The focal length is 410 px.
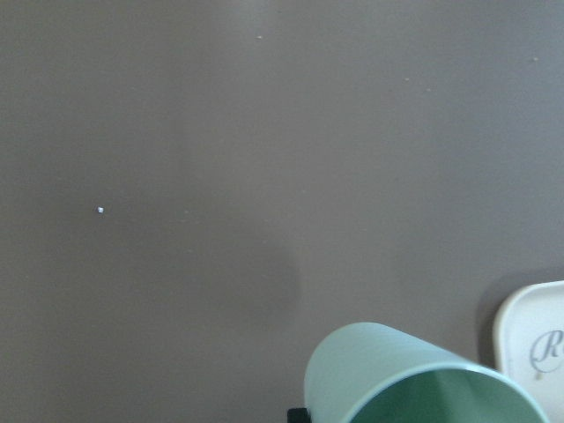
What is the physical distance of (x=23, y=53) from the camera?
274 mm

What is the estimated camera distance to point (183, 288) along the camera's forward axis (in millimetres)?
268

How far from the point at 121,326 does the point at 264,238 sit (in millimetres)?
108

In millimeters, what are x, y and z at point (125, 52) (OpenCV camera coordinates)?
(-107, -110, 279)

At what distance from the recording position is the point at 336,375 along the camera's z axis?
190mm

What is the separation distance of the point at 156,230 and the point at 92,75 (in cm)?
11.4

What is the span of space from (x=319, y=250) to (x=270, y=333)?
0.209ft

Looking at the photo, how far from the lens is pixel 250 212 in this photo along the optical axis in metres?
0.28

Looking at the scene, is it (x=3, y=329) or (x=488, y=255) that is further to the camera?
(x=488, y=255)

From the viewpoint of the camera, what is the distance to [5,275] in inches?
10.25

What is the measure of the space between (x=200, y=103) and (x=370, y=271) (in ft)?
0.54

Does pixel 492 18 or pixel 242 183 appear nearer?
pixel 242 183

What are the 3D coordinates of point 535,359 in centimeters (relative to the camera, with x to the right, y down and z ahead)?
(17.4, 10.1, 28.1)

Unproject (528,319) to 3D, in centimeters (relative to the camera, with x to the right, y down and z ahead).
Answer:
(17.0, 7.3, 28.3)

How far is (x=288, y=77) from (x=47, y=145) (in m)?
0.17

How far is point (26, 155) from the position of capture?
268 mm

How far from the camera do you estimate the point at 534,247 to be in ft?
0.95

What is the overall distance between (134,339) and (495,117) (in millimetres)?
293

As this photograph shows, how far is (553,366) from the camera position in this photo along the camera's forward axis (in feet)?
0.92

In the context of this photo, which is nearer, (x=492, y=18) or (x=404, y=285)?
(x=404, y=285)

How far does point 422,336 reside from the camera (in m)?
0.28
